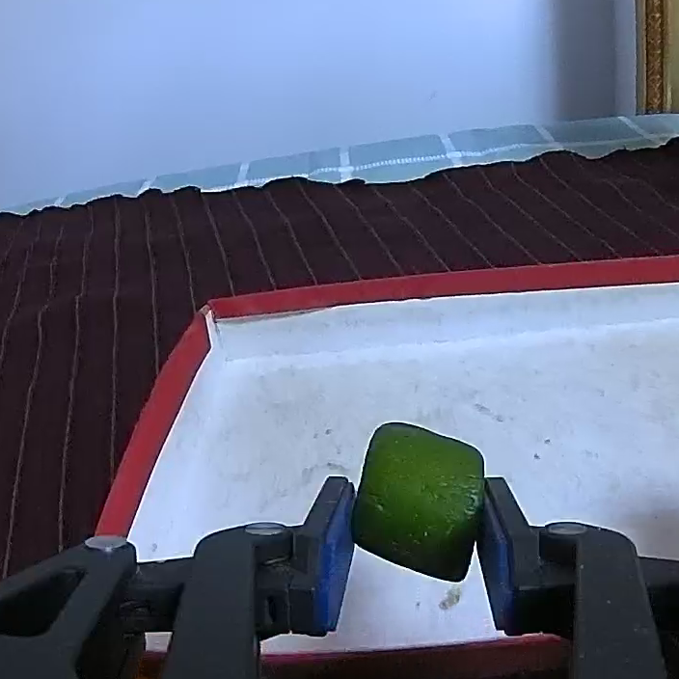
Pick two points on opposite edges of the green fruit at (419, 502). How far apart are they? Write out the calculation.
Actual span ≈ 2.8 cm
Edge pixels: (405, 567), (435, 433)
Apparent span = √((435 − 405)² + (567 − 433)²) = 137 px
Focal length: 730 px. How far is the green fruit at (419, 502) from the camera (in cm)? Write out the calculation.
Distance = focal length × actual span ÷ apparent span = 730 × 2.8 ÷ 137 = 14.9 cm
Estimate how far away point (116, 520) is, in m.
0.227
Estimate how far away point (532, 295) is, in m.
0.344
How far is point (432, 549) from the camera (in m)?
0.137
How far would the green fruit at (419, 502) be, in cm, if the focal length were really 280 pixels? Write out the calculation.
Distance = focal length × actual span ÷ apparent span = 280 × 2.8 ÷ 137 = 5.7 cm
